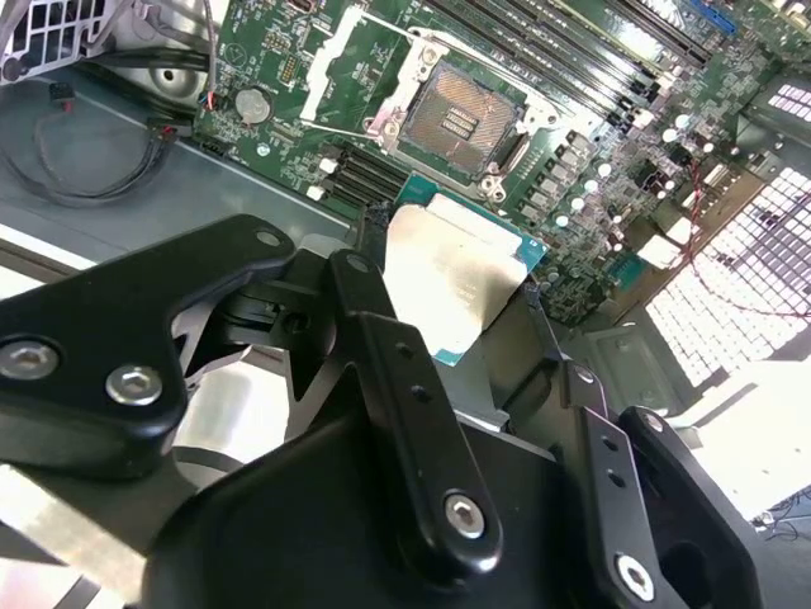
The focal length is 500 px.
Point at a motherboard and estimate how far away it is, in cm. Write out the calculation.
Position in the image: (567, 117)
Edge pixels: (240, 162), (735, 162)
Apparent size = 735 − 240 = 495 px
Physical size ≈ 30.8 cm
Depth = focal length × physical size / apparent size = 500 × 30.8 / 495 = 31.1 cm
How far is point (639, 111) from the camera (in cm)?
28.2
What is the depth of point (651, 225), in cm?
32.0
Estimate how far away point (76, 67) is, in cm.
30.4
